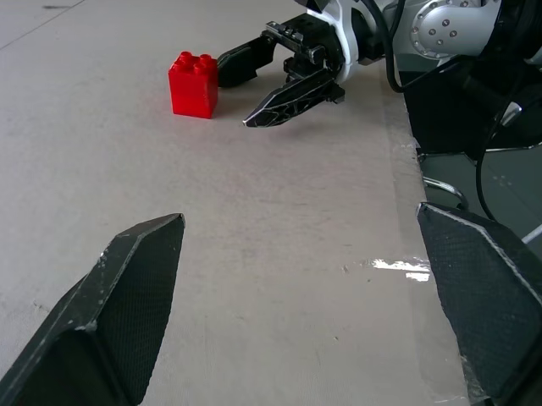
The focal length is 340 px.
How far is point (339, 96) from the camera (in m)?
0.286
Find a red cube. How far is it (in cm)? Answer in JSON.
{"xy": [192, 74], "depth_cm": 26.1}
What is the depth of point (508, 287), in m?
0.062
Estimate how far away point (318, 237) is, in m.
0.210
